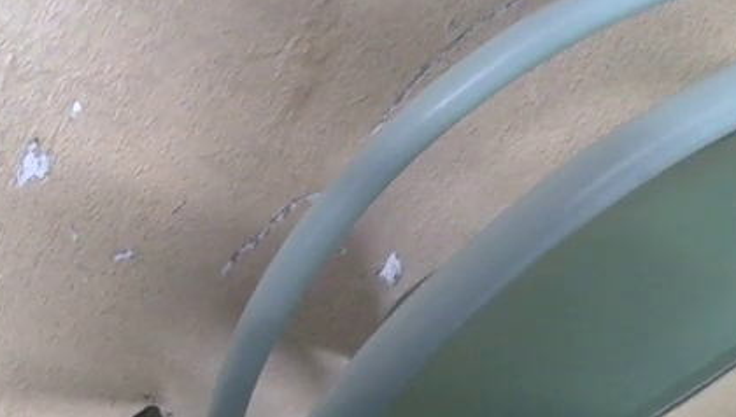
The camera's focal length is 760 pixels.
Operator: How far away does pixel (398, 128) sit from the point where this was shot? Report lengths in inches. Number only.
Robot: 5.5
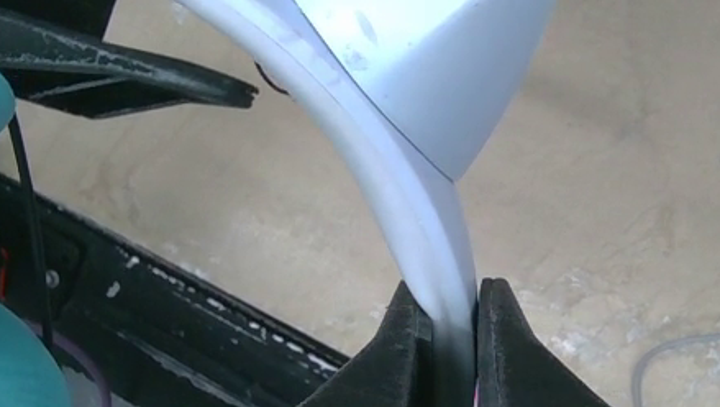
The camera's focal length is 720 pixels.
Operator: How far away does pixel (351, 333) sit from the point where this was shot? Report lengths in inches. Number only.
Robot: 21.2
